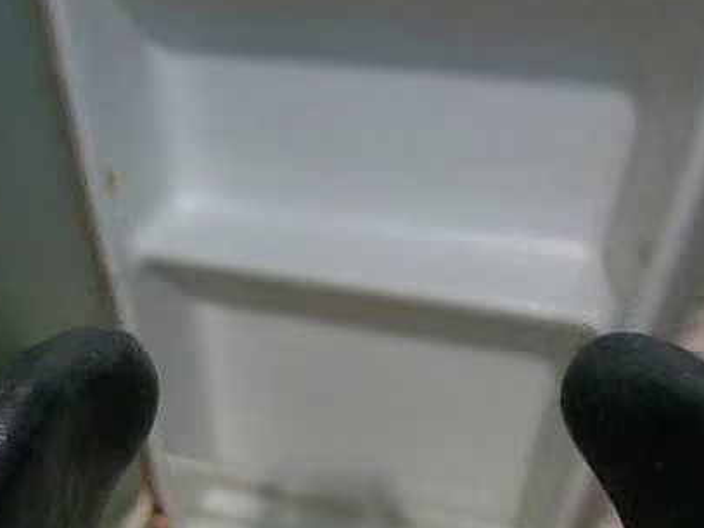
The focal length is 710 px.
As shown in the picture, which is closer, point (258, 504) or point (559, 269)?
point (559, 269)

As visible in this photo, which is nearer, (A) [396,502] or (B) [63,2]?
(B) [63,2]

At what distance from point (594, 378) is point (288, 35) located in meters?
0.37

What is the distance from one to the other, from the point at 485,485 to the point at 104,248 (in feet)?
1.18

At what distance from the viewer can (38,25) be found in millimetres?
409

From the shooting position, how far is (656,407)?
3.29 inches

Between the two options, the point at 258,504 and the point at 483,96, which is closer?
the point at 483,96

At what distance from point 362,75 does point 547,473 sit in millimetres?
324

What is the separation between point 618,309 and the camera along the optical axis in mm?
427

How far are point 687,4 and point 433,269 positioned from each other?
196 mm

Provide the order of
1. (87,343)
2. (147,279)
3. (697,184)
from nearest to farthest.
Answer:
(87,343)
(697,184)
(147,279)

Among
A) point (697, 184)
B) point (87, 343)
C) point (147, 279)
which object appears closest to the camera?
point (87, 343)

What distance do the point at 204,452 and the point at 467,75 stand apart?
1.406 ft

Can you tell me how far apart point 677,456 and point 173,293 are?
48.0 centimetres

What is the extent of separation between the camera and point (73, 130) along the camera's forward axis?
0.43 metres

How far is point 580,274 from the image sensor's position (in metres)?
0.45

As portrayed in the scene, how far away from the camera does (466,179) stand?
45.2 cm

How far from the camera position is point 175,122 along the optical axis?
18.97 inches

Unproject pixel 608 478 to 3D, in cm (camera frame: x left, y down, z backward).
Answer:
(-3.4, 2.9, -9.4)

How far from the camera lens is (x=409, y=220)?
1.554ft

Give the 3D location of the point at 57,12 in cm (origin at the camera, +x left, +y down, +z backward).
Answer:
(16.3, -13.9, -39.1)

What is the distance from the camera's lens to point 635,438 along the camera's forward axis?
0.09 metres

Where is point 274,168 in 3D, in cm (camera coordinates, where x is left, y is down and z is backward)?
(5.3, -6.4, -48.2)
